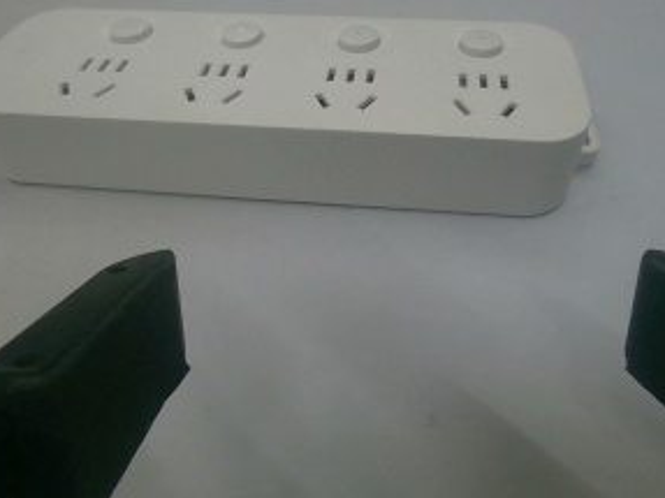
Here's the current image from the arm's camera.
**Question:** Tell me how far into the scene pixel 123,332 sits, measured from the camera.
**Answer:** Approximately 73 mm.

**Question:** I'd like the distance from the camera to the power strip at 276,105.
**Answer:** Approximately 151 mm.

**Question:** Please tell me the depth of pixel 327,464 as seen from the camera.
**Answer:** Approximately 117 mm.

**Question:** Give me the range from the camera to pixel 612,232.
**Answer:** Approximately 156 mm.

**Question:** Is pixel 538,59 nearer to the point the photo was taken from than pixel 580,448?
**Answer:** No.

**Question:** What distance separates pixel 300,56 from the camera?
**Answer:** Approximately 167 mm.

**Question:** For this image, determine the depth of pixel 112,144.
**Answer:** Approximately 158 mm.

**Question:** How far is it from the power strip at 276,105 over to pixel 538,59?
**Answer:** Approximately 87 mm.

